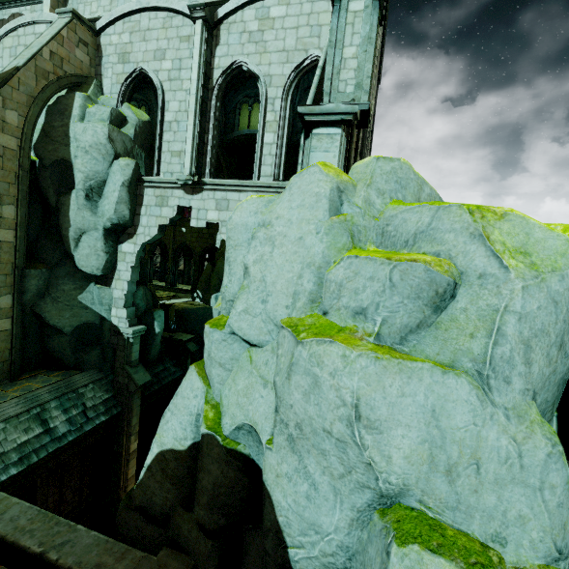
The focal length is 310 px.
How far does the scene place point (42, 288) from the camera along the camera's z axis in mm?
12014

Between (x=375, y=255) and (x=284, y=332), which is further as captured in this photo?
(x=284, y=332)

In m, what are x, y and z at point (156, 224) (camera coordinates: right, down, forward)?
(-5.34, -2.51, 12.70)

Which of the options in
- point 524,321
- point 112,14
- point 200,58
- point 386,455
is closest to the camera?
point 386,455

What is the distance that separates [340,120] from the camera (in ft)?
19.8

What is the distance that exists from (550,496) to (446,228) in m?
3.32

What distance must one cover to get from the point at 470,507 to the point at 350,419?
163cm

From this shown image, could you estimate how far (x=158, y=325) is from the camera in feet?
49.6

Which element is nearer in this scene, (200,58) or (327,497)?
(327,497)

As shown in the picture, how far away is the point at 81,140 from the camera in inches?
463

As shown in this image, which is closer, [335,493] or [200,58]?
[335,493]

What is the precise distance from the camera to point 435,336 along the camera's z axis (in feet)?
13.3

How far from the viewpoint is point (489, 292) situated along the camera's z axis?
12.6ft

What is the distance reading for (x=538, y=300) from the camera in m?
3.72

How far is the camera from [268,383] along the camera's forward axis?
5417 mm

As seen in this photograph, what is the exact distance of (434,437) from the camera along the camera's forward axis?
3.53 m

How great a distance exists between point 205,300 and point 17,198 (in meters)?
16.6

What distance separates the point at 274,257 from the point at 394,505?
13.1 feet

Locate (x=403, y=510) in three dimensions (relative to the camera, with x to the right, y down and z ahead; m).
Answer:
(1.28, 2.45, 3.44)

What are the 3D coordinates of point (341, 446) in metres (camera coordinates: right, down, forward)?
(0.66, 1.88, 3.65)

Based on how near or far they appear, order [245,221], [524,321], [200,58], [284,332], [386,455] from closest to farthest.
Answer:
[386,455], [524,321], [284,332], [245,221], [200,58]

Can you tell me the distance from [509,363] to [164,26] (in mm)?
16258

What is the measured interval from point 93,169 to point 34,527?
11409mm
